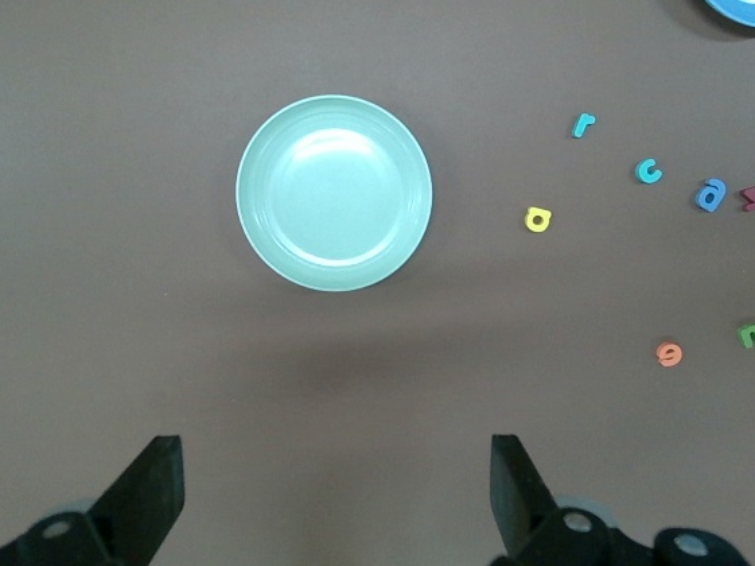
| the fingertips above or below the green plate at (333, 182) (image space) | below |
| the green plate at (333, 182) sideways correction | 3.1 cm to the left |
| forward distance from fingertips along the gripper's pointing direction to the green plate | 38.9 cm |
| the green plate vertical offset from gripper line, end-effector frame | 9.7 cm up |
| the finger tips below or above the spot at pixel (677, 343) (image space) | below |
